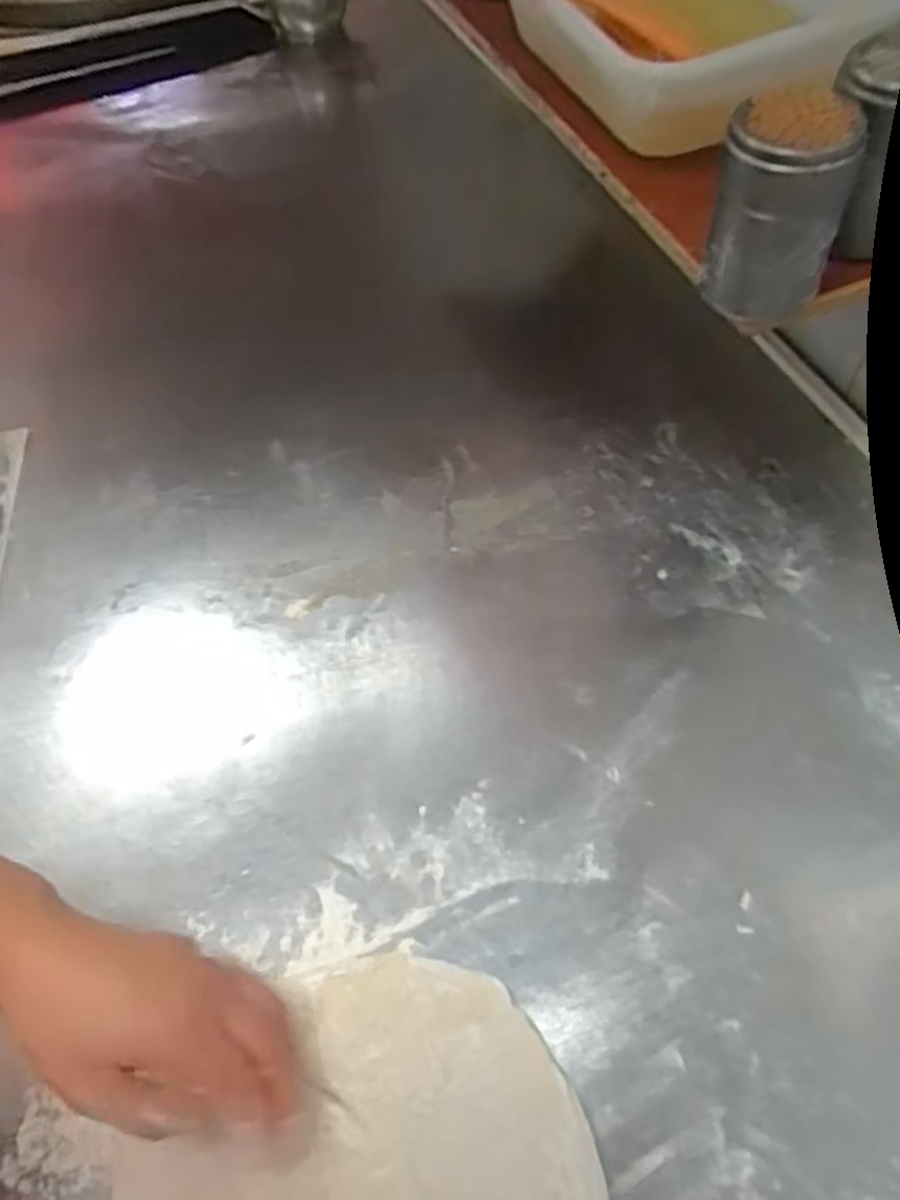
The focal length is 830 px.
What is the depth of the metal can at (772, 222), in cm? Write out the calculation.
Edge pixels: (811, 84), (745, 329)
Physical size ≈ 13.6 cm
Size in pixels = √((811 − 745)² + (329 − 84)²) = 254 px
Depth = focal length × physical size / size in pixels = 830 × 13.6 / 254 = 44.4 cm
